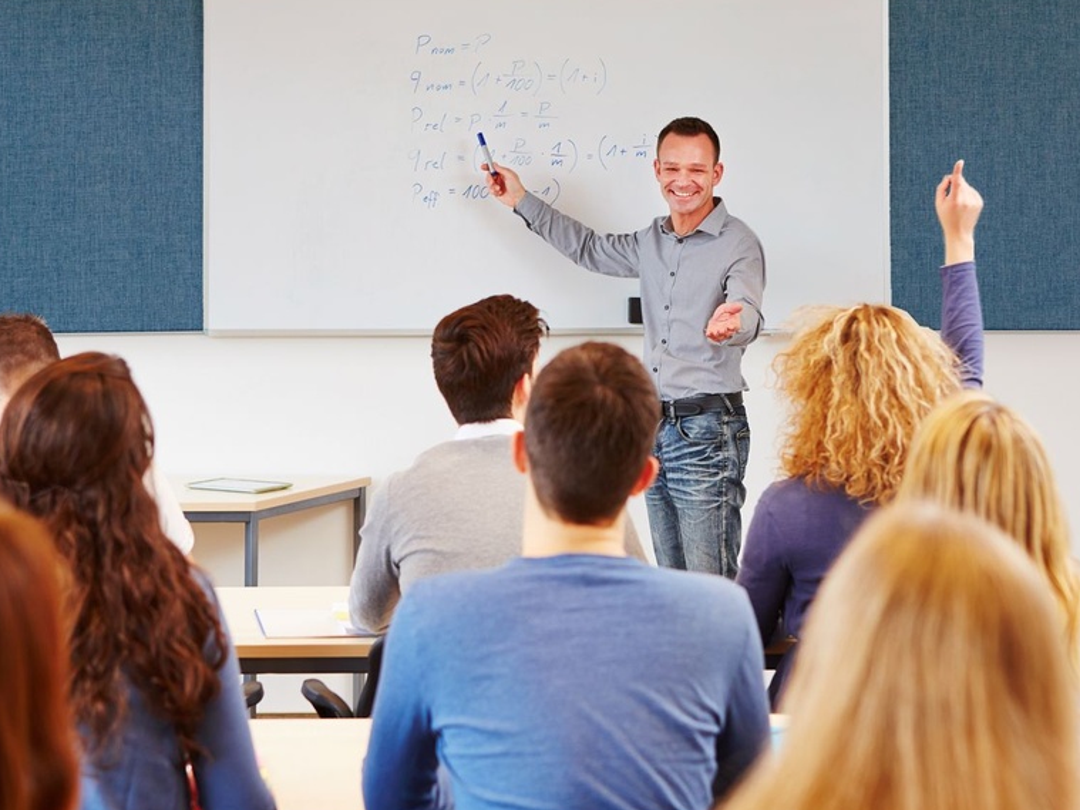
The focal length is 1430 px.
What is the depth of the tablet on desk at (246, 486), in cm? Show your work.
Edges: (189, 483), (289, 488)
Physical size ≈ 30.1 cm
Apparent size = √((289 − 189)² + (488 − 483)²) = 100 px
Distance from the camera = focal length × physical size / apparent size = 1430 × 30.1 / 100 = 430.4 cm
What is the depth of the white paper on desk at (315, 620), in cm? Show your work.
Edges: (257, 624), (350, 620)
Physical size ≈ 18.4 cm
Apparent size = √((350 − 257)² + (624 − 620)²) = 93 px
Distance from the camera = focal length × physical size / apparent size = 1430 × 18.4 / 93 = 282.9 cm
